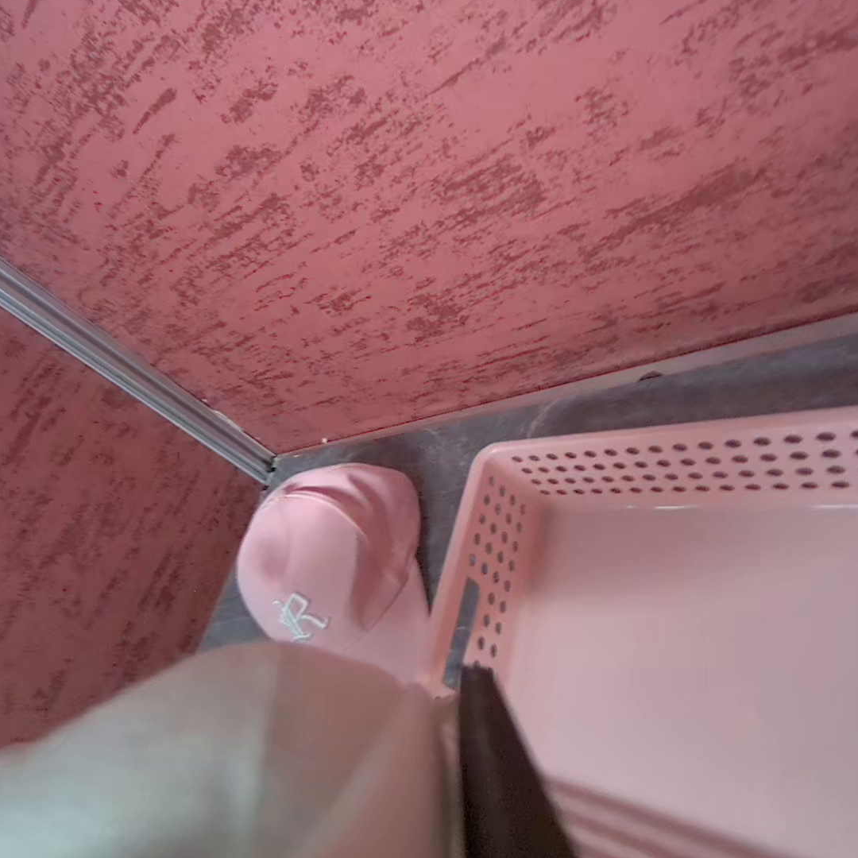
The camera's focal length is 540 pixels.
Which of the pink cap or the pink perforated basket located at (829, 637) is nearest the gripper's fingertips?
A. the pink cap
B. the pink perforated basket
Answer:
B
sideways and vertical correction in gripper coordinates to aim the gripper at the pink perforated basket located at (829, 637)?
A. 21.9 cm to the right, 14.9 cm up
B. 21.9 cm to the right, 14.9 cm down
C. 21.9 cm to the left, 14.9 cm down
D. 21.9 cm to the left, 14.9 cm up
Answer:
B
